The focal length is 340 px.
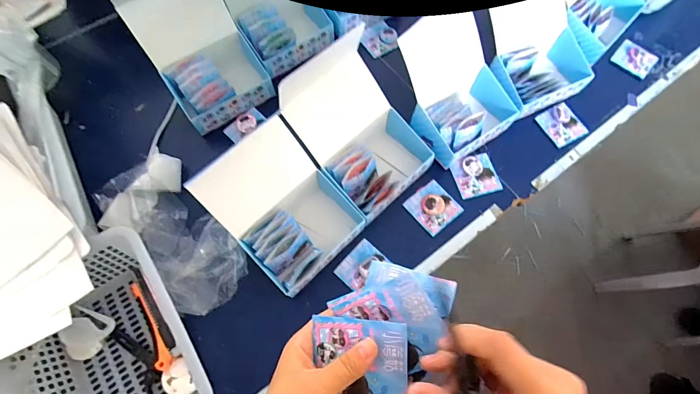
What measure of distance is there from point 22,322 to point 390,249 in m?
0.447

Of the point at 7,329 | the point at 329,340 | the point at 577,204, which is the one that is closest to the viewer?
the point at 329,340

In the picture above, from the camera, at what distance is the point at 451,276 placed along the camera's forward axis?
4.138ft

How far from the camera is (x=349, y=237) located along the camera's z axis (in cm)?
48.8

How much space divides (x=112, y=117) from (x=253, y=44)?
28.1 cm

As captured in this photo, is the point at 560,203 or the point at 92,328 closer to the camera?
the point at 92,328

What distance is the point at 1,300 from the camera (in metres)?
0.369

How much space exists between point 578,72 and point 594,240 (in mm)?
933

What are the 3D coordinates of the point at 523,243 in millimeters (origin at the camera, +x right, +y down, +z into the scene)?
(650, 173, 1288)

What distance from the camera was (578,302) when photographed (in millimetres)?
1285

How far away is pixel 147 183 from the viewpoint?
0.488 meters

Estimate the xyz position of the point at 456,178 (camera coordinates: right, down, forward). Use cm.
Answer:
(17.5, -3.0, 56.5)

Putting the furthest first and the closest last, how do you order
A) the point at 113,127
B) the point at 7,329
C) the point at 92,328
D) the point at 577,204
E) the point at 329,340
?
the point at 577,204, the point at 113,127, the point at 92,328, the point at 7,329, the point at 329,340

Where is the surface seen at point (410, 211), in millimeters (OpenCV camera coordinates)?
(95, 24, 542)

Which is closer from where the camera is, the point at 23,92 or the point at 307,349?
the point at 307,349

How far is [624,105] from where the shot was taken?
627mm

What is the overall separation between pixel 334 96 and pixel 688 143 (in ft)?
6.466

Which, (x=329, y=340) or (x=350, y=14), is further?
(x=350, y=14)

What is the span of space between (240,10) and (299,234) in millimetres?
429

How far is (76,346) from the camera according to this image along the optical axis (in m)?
0.462

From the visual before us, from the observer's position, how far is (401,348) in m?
0.239

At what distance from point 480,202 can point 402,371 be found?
37.1 cm

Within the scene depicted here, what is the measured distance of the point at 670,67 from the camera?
0.661m
